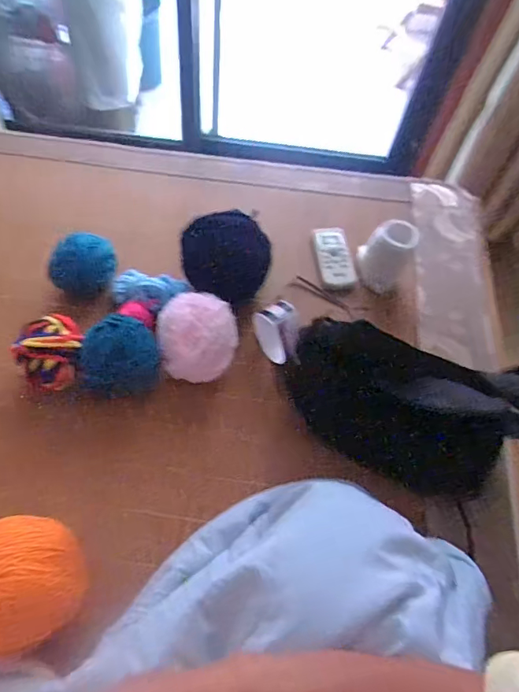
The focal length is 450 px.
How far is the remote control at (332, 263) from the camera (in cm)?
76.6
